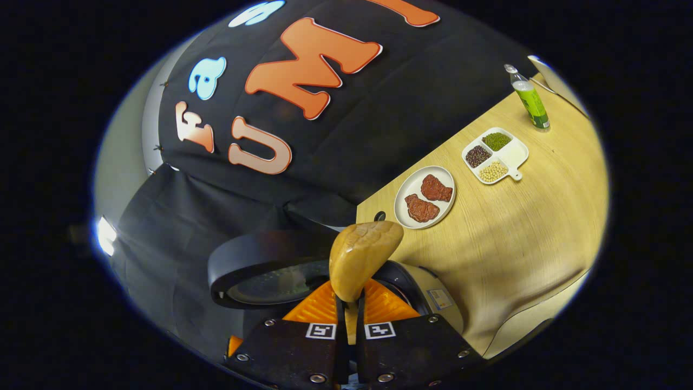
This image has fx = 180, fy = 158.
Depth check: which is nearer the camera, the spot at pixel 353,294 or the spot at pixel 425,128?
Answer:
the spot at pixel 353,294
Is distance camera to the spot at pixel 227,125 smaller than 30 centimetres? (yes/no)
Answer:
no
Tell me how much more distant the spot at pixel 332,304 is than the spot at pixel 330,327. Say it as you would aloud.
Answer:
three centimetres
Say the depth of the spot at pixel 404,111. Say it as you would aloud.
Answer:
forty-six centimetres
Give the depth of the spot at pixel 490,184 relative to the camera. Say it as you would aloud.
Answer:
thirty-one centimetres
